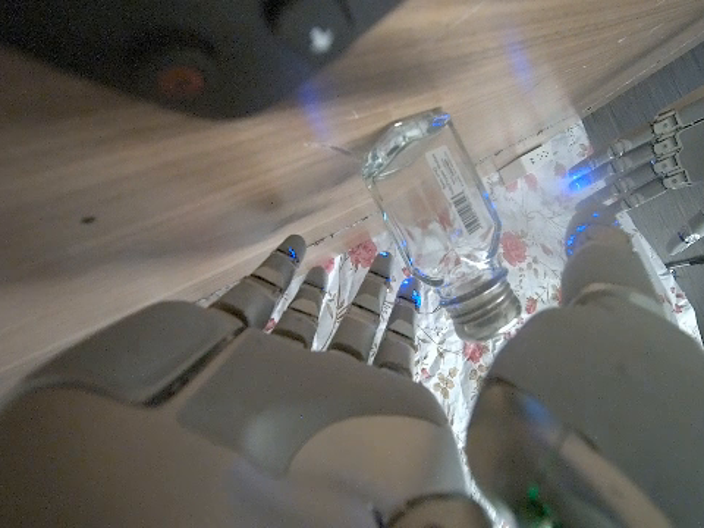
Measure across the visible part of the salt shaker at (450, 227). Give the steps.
Actual size: about 4.6 cm
Opposite edges: (401, 252), (493, 207)
Apparent size = sqrt((493 - 401)^2 + (252 - 207)^2) = 102 px
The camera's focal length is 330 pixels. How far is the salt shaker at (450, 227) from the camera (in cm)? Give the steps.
Depth = focal length * actual size / apparent size = 330 * 4.6 / 102 = 14.9 cm
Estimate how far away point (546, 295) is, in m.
0.773
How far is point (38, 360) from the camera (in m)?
0.180
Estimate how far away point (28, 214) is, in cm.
7.2
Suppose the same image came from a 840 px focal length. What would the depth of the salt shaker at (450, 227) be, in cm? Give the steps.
Depth = focal length * actual size / apparent size = 840 * 4.6 / 102 = 37.9 cm
